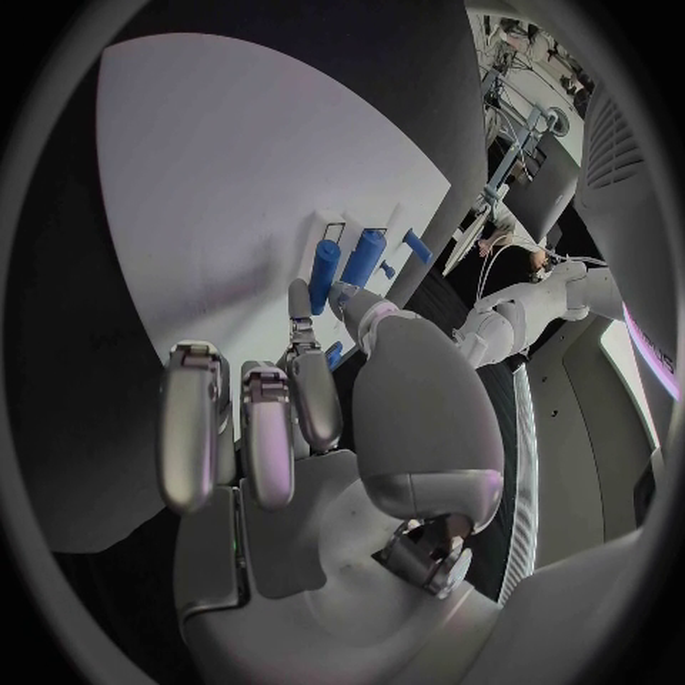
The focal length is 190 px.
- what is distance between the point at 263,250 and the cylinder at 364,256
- About 8.1 cm.
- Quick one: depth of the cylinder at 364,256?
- About 15.1 cm.
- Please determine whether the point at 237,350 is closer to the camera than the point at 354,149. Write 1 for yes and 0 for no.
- 0
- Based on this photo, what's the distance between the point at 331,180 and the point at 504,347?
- About 39.1 cm.
